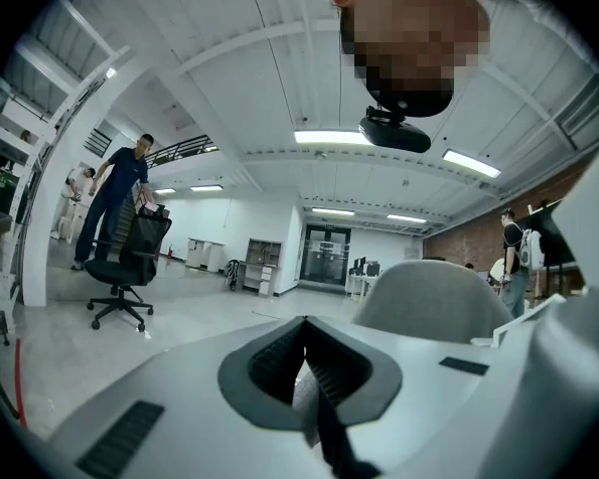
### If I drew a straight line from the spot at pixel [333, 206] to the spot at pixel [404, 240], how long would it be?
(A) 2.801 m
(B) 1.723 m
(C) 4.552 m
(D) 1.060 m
A

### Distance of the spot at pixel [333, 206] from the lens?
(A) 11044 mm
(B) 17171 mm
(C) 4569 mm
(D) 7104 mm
C

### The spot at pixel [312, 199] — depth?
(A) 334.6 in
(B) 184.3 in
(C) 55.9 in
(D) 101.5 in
B

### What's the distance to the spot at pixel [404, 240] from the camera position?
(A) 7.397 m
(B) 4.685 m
B

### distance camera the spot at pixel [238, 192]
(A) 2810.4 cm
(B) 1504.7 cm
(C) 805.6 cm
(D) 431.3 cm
D

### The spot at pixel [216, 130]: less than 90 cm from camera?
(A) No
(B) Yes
A

